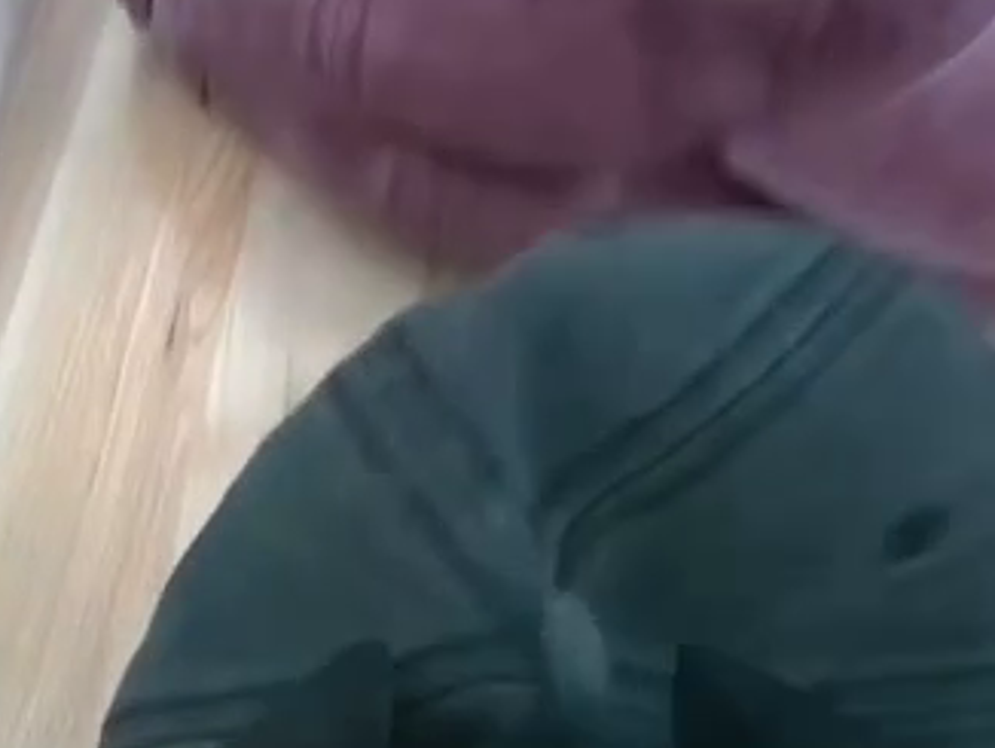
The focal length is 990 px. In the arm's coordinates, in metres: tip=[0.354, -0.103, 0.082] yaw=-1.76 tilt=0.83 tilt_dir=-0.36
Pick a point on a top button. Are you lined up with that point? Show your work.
Top button: pixel (572, 648)
Spot straight below the gripper: (534, 698)
Gap right in the image ≈ 0.004 m
Gap up in the image ≈ 0.006 m
Image right, in the arm's axes = (cos(yaw), sin(yaw)) = (cos(-1.76), sin(-1.76)) = (-0.188, -0.982)
Image up, in the arm's axes = (-sin(yaw), cos(yaw)) = (0.982, -0.188)
Move = gap right * image right + gap up * image up = 0.004 * (-0.188, -0.982) + 0.006 * (0.982, -0.188) = (0.005, -0.005) m
Target = tip + move = (0.354, -0.103) + (0.005, -0.005) = (0.359, -0.108) m
Distance to move = sqrt(0.005^2 + (-0.005)^2) = 0.007 m
Lined up (within 0.02 m)? 0.007 < 0.02, so yes
